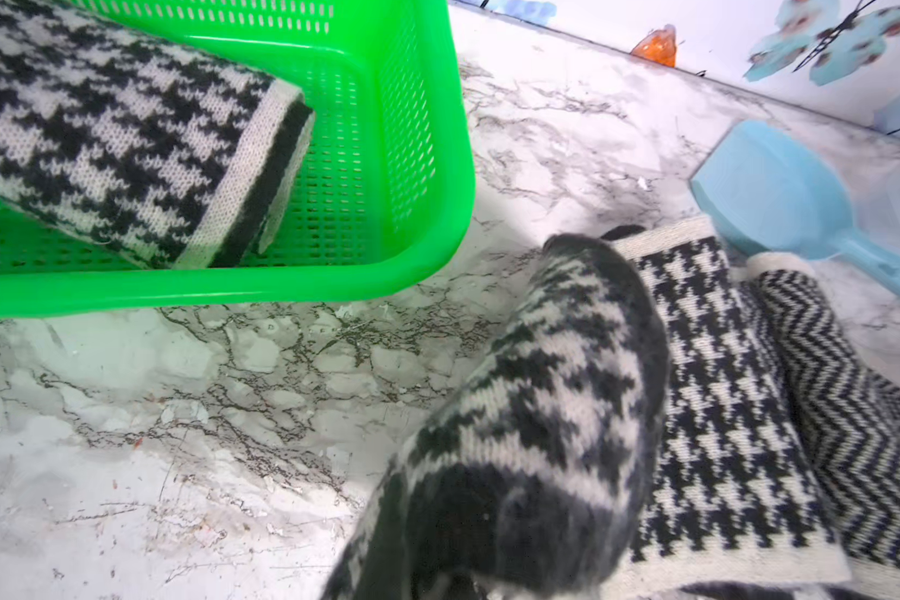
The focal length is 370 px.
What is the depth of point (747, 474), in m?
0.204
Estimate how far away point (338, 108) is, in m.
0.295
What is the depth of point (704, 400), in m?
0.220
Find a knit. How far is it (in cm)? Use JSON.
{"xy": [138, 141], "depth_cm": 17.4}
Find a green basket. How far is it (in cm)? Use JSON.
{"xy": [333, 17], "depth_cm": 28.7}
